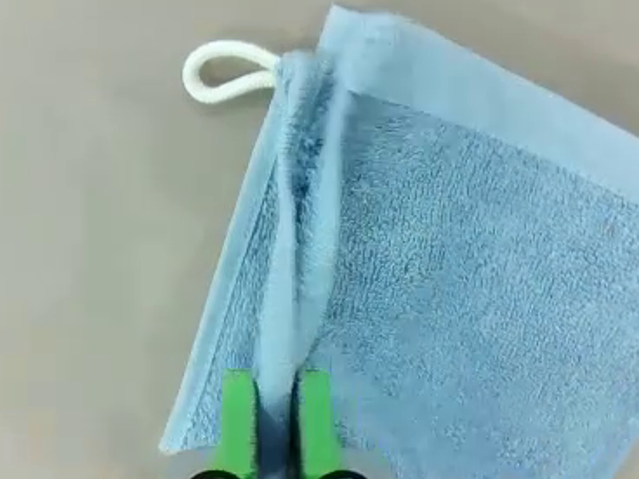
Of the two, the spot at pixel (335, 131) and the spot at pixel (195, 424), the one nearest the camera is the spot at pixel (335, 131).
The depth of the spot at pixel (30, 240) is 220 millimeters.
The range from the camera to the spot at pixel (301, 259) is 194 millimeters.
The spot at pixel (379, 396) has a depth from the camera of 214 millimeters.
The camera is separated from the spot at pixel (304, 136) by 194 millimeters.
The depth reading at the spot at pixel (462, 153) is 193 millimeters.
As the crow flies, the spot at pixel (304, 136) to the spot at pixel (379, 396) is 93 millimeters.
